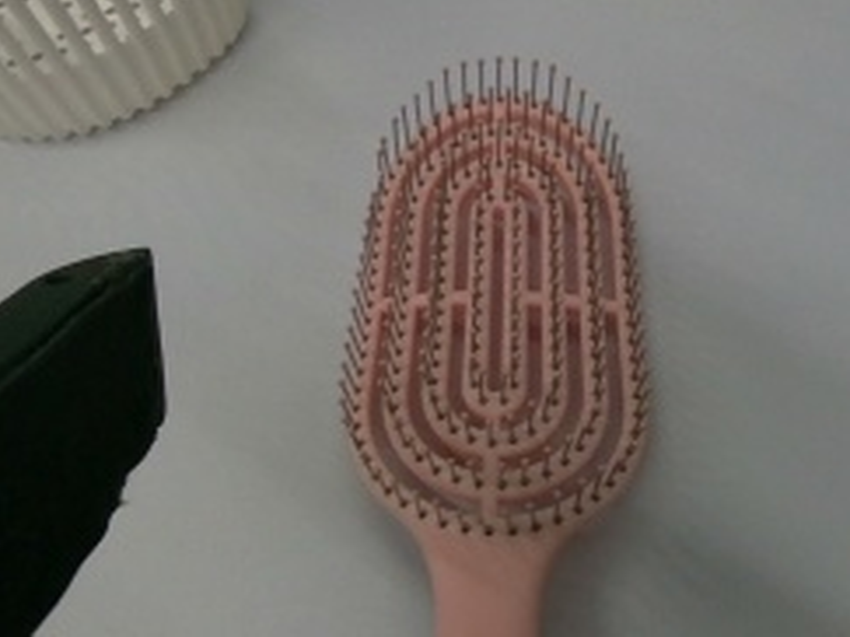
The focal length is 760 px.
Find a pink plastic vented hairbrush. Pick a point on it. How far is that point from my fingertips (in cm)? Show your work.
Where the fingertips would meet: at (513, 261), depth ≈ 11.2 cm
Pink plastic vented hairbrush: at (494, 383), depth ≈ 18.2 cm
Forward = object depth − fingertip depth = 18.2 − 11.2 = 7.0 cm
Right of the fingertips ≈ 0.1 cm
Down from the fingertips ≈ 3.3 cm
Straight-line distance = √(forward² + right² + down²) = √(7.0² + 0.1² + 3.3²) = 7.7 cm
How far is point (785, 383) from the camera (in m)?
0.183
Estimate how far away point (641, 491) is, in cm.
17.2
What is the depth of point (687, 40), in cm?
24.6
